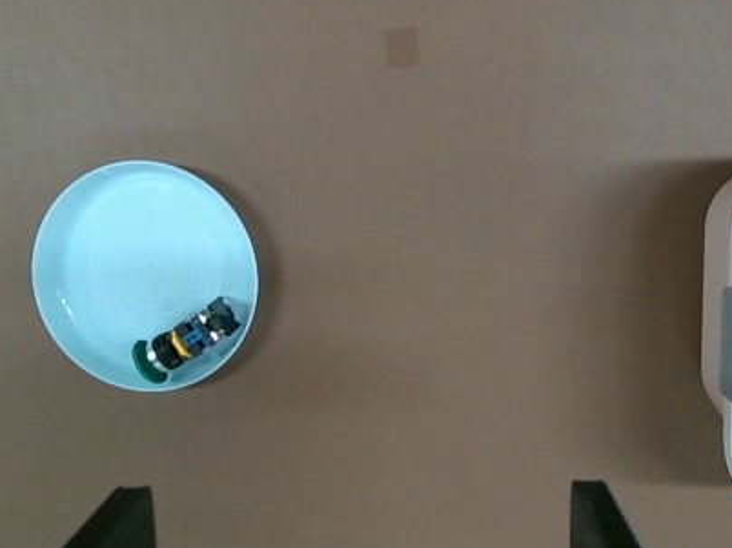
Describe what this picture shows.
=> Seen from above, a light blue plate holding a small black device with a green round end sits on a plain brown surface, with a pale container partly visible at the right edge and two dark gripper tips at the bottom.
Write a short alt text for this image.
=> Overhead view of a small green-ended device on a light blue plate, on a brown surface.
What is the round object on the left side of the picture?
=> It is a light blue plate with a small device lying on it.
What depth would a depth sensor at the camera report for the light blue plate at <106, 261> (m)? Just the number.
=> 0.587
